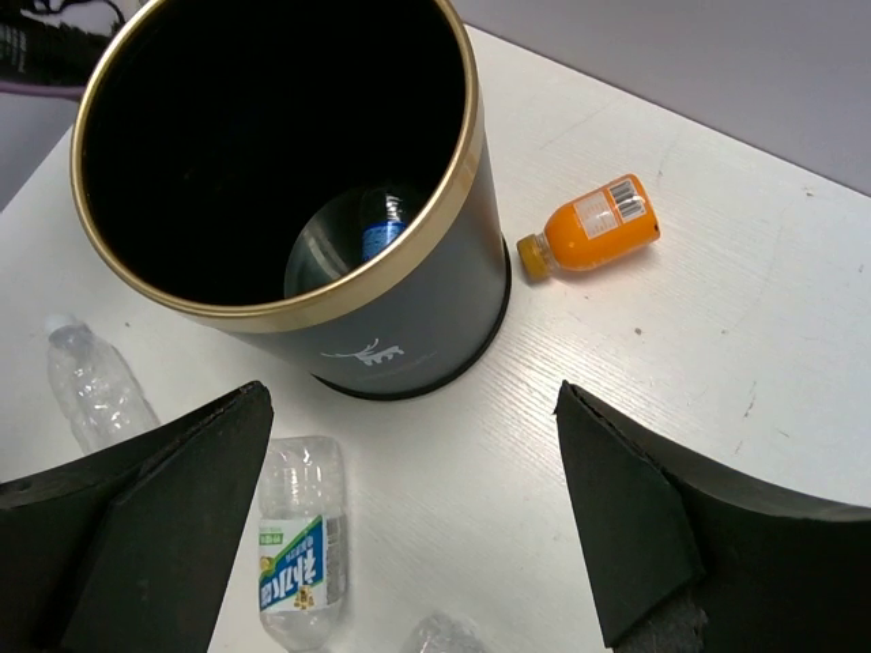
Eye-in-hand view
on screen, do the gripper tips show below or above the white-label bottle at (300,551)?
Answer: above
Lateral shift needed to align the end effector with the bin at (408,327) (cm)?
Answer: 1.1 to the left
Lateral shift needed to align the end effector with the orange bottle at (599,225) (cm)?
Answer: 14.3 to the right
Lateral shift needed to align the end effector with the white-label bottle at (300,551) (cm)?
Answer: 10.3 to the left
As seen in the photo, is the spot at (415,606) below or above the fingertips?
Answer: below
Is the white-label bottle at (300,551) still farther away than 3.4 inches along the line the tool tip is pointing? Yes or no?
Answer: no
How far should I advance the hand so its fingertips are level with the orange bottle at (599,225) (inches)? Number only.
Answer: 10.9
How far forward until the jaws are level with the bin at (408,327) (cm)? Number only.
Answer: 12.9
